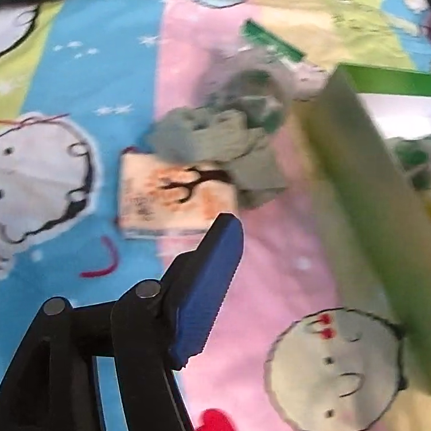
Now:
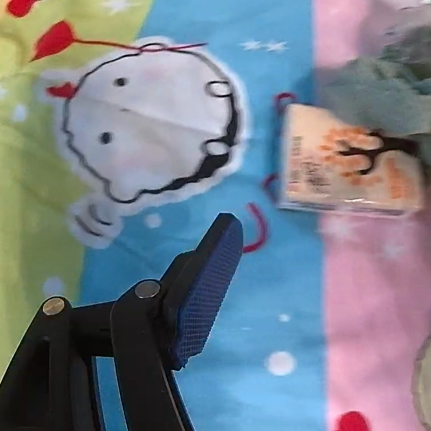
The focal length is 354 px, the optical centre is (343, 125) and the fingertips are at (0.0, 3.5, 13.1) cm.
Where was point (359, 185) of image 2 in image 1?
[178, 211]
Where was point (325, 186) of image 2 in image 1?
[150, 214]
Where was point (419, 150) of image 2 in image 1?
[231, 177]
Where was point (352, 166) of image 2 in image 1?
[172, 196]
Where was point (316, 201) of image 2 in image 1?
[145, 228]
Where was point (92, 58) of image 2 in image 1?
out of view
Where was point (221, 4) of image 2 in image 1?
[82, 79]
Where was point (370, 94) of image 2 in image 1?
[165, 136]
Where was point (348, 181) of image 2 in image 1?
[169, 209]
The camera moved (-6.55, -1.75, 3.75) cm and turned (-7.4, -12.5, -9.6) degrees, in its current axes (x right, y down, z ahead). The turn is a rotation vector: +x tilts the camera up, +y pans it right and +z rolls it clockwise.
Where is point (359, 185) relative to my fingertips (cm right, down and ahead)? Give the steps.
In image 1: (178, 211)
Lens distortion: too large to triangulate
Depth ≈ 17.0 cm
Right of the camera = (x − centre x) × depth / focal length = (359 − 343) × 17.0 / 354 = 0.8 cm
Down from the camera = (y − centre y) × depth / focal length = (185 − 125) × 17.0 / 354 = 2.9 cm
Offset = (right, down, depth) − fingertips = (0.8, 2.9, 17.0) − (0.0, 3.5, 13.1) = (0.8, -0.6, 3.9) cm
Between the fingers? no
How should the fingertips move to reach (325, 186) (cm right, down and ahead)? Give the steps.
In image 1: (150, 214)
Lens distortion: too large to triangulate
Depth ≈ 16.5 cm
Right of the camera = (x − centre x) × depth / focal length = (325 − 343) × 16.5 / 354 = -0.8 cm
Down from the camera = (y − centre y) × depth / focal length = (186 − 125) × 16.5 / 354 = 2.8 cm
Offset = (right, down, depth) − fingertips = (-0.8, 2.8, 16.5) − (0.0, 3.5, 13.1) = (-0.8, -0.7, 3.4) cm
Between the fingers? no
